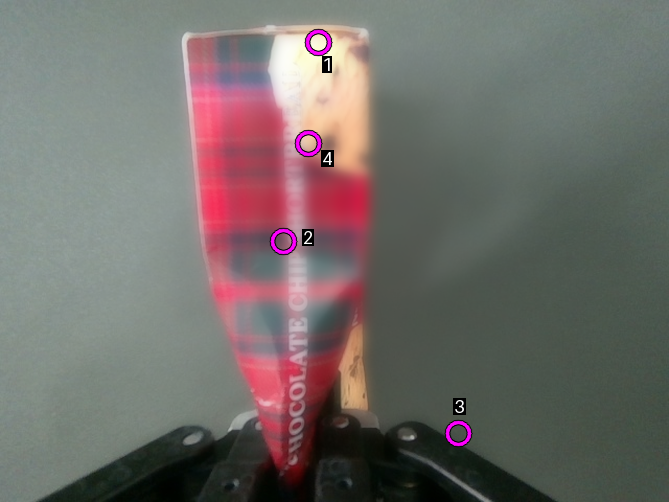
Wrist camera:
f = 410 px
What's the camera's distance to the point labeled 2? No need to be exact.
9 cm
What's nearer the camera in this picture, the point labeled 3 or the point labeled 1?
the point labeled 1
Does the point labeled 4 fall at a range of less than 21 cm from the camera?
yep
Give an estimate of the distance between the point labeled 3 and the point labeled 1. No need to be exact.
19 cm
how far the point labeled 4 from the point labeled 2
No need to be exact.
2 cm
